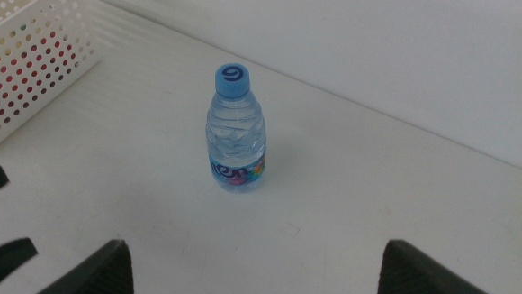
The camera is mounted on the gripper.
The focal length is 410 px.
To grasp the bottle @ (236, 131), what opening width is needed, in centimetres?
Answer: 6.0 cm
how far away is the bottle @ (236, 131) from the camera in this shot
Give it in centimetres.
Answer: 39.4 cm
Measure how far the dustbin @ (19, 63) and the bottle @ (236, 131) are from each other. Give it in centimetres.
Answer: 29.2 cm
